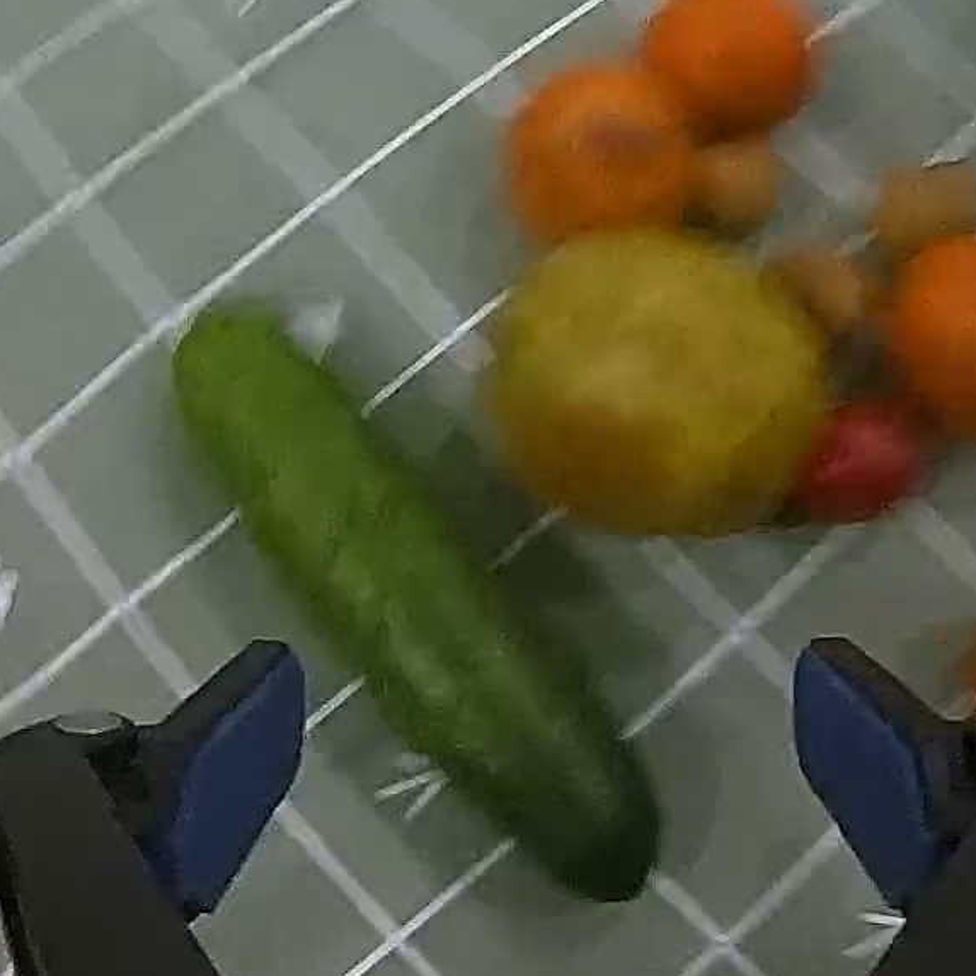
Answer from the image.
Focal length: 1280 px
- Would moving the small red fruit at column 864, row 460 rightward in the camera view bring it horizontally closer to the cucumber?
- No
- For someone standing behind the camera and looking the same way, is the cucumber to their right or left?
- Left
